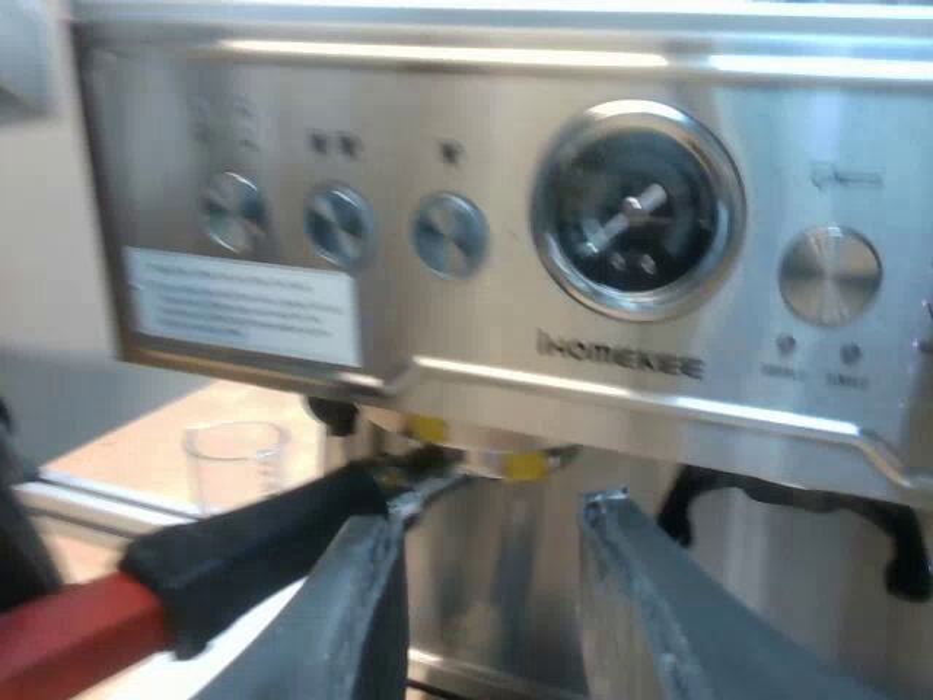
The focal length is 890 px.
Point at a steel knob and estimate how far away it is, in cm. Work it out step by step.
Pixel: (828, 274)
Edges: (807, 319), (852, 230)
Apparent size = sqrt((852 - 807)**2 + (319 - 230)**2) = 100 px
Real size ~ 2.0 cm
Distance from the camera = focal length * real size / apparent size = 890 * 2.0 / 100 = 17.8 cm
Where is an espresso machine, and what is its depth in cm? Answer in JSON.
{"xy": [481, 219], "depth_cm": 20.9}
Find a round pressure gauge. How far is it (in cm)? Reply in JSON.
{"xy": [637, 209], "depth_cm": 19.2}
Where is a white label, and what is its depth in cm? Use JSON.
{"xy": [241, 304], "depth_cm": 24.3}
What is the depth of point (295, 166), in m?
0.223
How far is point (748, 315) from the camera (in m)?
0.191
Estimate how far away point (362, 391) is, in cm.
23.9
